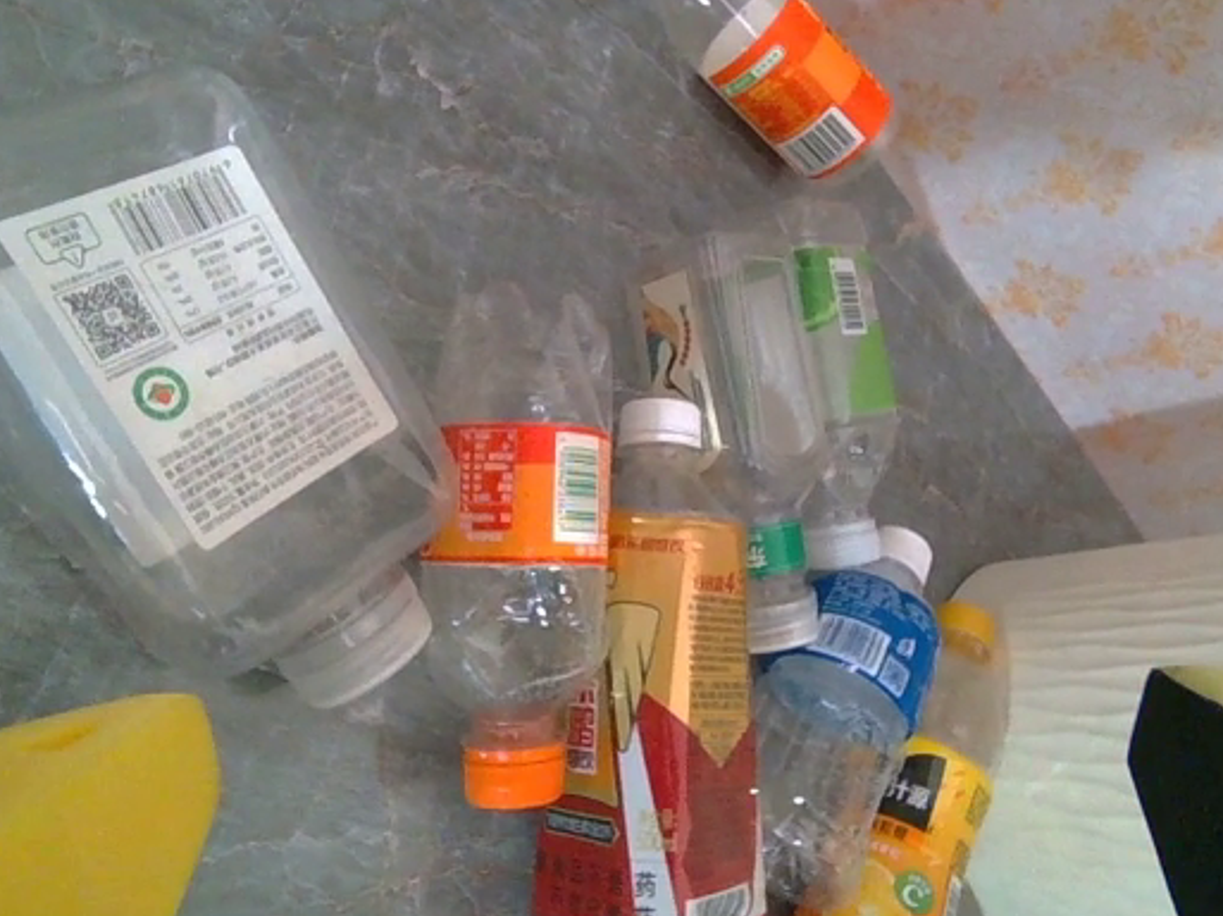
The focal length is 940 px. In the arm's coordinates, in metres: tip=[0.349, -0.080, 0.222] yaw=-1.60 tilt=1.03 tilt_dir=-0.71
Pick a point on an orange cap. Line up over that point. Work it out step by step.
Orange cap: at (518, 776)
Where the gripper would land: (86, 673)
Offset right in the image: about 0.107 m
Offset up in the image: about -0.031 m
Image right, in the arm's axes = (cos(yaw), sin(yaw)) = (cos(-1.60), sin(-1.60)) = (-0.029, -1.000)
Image up, in the arm's axes = (-sin(yaw), cos(yaw)) = (1.000, -0.029)
Move = offset right * image right + offset up * image up = 0.107 * (-0.029, -1.000) + (-0.031) * (1.000, -0.029) = (-0.034, -0.106) m
Target = tip + move = (0.349, -0.080) + (-0.034, -0.106) = (0.315, -0.186) m
Distance to move = sqrt((-0.034)^2 + (-0.106)^2) = 0.111 m
Lined up before moving (within 0.02 m)? 0.111 >= 0.02, so no
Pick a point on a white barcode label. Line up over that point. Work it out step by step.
White barcode label: at (830, 137)
Where the gripper would land: (86, 673)
Offset right in the image: about 0.266 m
Offset up in the image: about 0.235 m
Image right, in the arm's axes = (cos(yaw), sin(yaw)) = (cos(-1.60), sin(-1.60)) = (-0.029, -1.000)
Image up, in the arm's axes = (-sin(yaw), cos(yaw)) = (1.000, -0.029)
Move = offset right * image right + offset up * image up = 0.266 * (-0.029, -1.000) + 0.235 * (1.000, -0.029) = (0.227, -0.273) m
Target = tip + move = (0.349, -0.080) + (0.227, -0.273) = (0.576, -0.353) m
Distance to move = sqrt(0.227^2 + (-0.273)^2) = 0.355 m
Lined up before moving (within 0.02 m)? 0.355 >= 0.02, so no
